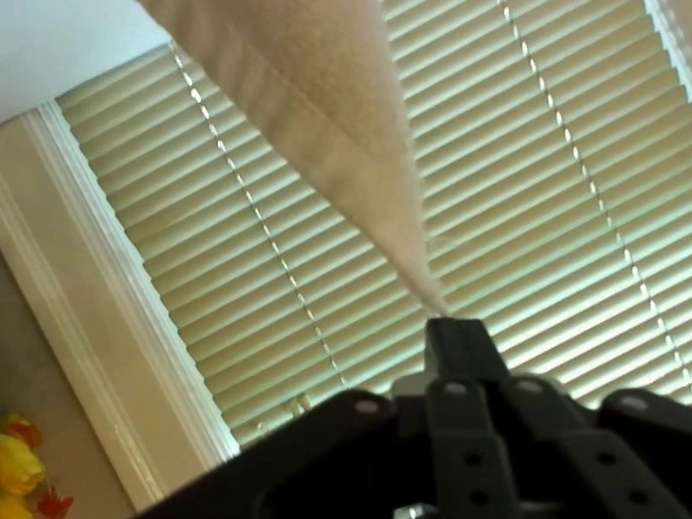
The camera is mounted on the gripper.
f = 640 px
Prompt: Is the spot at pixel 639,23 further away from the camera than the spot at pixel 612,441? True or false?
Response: true

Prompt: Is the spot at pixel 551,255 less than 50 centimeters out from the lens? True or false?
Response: false

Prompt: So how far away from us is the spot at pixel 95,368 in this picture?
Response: about 61.7 centimeters

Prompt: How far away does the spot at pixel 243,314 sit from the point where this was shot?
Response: about 64.4 centimeters

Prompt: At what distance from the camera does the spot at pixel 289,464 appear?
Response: about 10.2 centimeters

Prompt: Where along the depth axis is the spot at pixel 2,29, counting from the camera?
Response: about 49.0 centimeters

